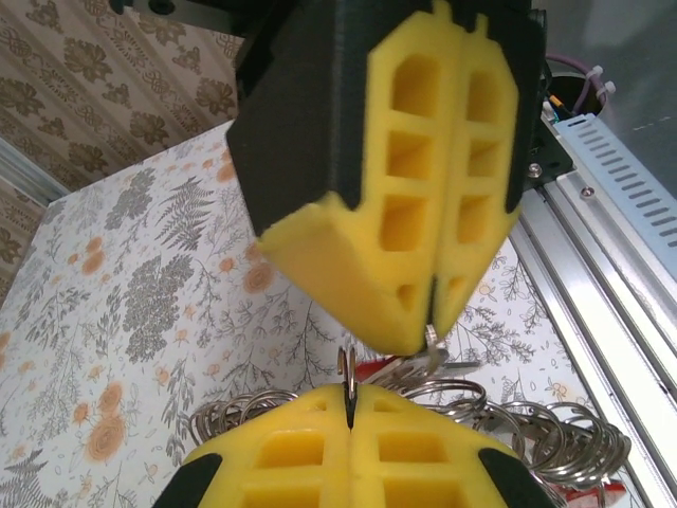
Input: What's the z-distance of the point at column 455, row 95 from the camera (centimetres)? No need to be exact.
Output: Around 8 centimetres.
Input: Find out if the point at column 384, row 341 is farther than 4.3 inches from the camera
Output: no
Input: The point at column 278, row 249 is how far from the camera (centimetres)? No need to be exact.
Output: 8 centimetres, roughly.
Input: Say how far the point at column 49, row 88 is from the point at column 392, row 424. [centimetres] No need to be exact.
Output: They're about 82 centimetres apart.
